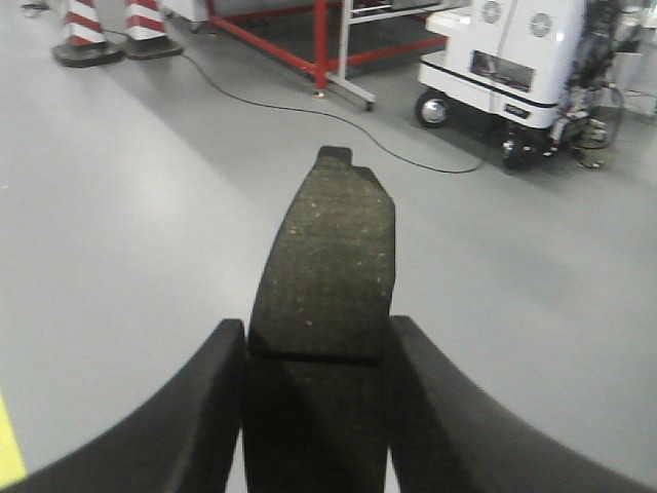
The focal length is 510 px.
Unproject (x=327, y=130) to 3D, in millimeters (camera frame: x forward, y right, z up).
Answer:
(2529, 62, 470)

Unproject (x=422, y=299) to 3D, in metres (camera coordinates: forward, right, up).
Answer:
(1.590, 0.335, -0.235)

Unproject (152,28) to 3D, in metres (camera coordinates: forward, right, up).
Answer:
(3.230, -1.034, 1.247)

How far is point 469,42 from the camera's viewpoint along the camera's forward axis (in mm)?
2191

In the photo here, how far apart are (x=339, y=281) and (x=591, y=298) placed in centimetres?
176.5

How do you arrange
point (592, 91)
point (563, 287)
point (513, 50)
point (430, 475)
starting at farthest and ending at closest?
point (592, 91) > point (513, 50) > point (563, 287) > point (430, 475)

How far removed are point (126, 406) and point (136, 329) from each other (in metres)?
0.25

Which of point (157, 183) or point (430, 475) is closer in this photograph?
point (430, 475)

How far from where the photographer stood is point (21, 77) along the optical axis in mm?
2874

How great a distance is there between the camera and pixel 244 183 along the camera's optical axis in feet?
6.86

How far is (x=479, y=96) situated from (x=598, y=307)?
1.07m

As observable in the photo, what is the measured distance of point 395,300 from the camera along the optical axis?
1569 mm

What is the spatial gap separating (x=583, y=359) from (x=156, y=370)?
1168mm

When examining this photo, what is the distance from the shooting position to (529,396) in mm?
1317

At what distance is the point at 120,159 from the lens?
2.19 meters

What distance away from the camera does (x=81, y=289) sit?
1.54m

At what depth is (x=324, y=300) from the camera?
0.389 feet

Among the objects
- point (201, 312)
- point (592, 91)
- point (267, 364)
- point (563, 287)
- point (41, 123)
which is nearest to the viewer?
point (267, 364)

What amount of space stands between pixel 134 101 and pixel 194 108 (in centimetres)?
32.8

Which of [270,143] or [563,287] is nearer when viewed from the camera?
[563,287]

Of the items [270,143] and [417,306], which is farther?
[270,143]

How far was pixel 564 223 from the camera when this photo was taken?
197.2 centimetres

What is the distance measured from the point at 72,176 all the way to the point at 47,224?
33.5 centimetres
